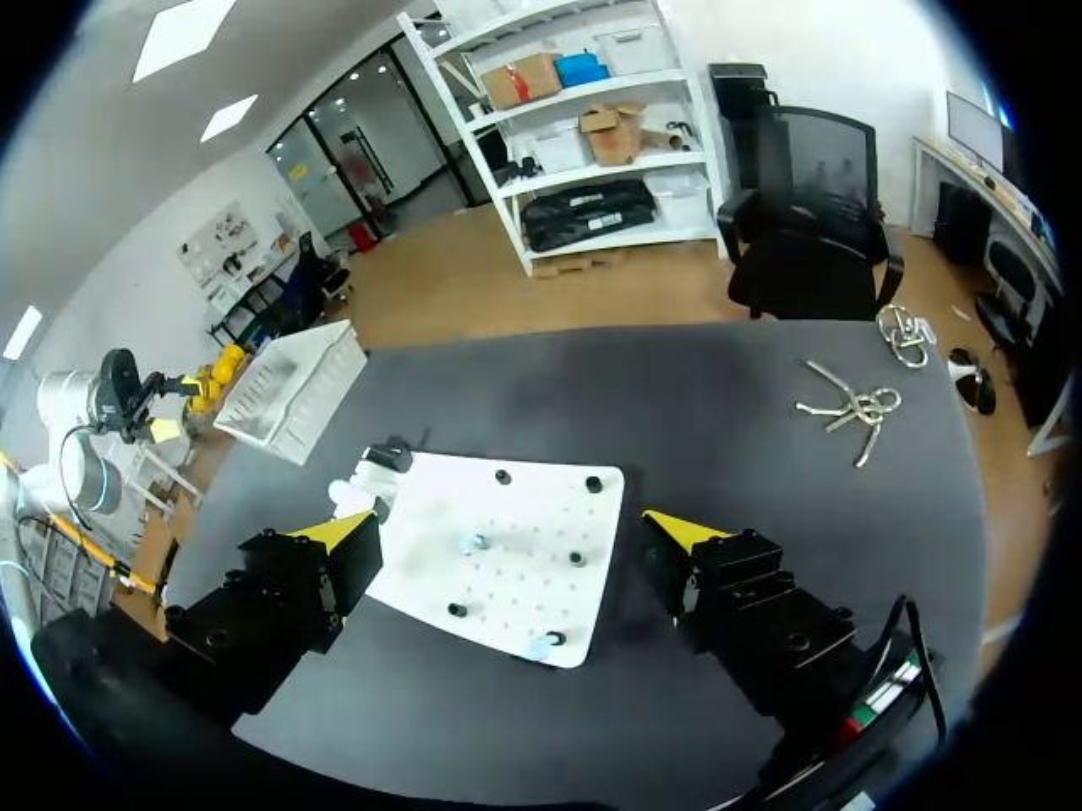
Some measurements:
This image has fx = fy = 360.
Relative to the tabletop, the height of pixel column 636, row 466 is zero centimetres.
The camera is twenty-six centimetres above the tabletop.
